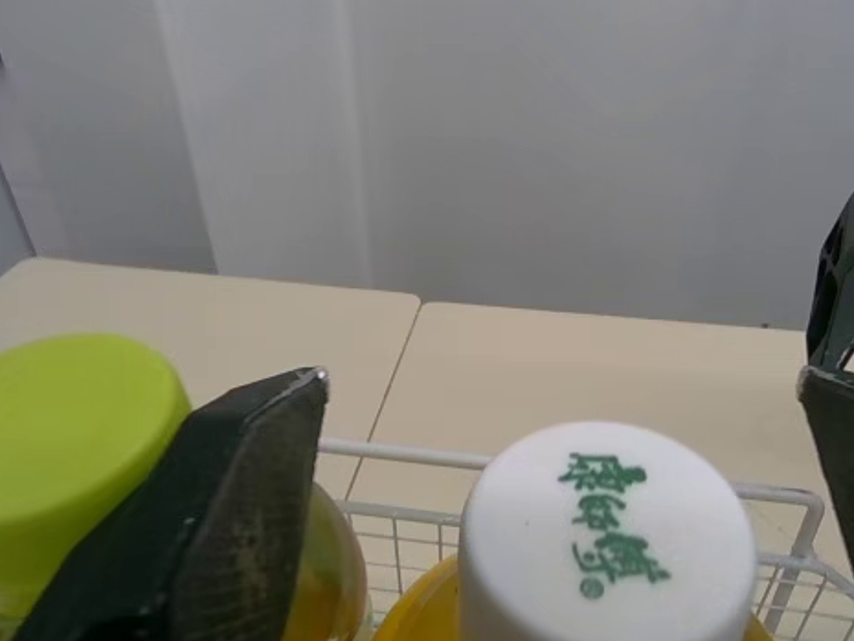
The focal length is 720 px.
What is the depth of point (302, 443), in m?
0.09
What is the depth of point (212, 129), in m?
0.75
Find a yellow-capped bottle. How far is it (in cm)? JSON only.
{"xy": [37, 439], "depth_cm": 7.4}
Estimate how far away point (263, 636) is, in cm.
7.4
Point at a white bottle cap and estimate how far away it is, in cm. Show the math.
Pixel: (605, 566)
Edges: (460, 564), (748, 608)
Apparent size = sqrt((748 - 460)**2 + (608 - 564)**2) = 291 px
Physical size ~ 2.8 cm
Depth = focal length * physical size / apparent size = 720 * 2.8 / 291 = 6.9 cm
